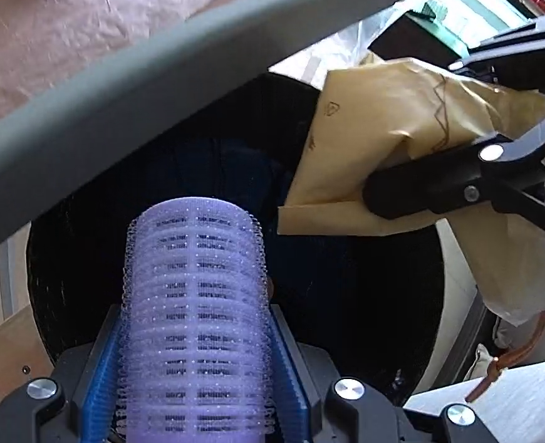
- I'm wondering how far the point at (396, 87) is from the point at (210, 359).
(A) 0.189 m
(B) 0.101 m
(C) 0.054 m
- (B) 0.101 m
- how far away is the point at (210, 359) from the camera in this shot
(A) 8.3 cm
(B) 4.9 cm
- (A) 8.3 cm
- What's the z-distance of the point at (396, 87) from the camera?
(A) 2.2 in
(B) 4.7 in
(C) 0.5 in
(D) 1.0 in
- (B) 4.7 in
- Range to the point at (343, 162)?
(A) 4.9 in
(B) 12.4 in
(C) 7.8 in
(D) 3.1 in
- (A) 4.9 in
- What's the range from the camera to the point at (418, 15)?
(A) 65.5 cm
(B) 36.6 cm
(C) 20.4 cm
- (A) 65.5 cm
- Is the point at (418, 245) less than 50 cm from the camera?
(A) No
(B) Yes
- (B) Yes
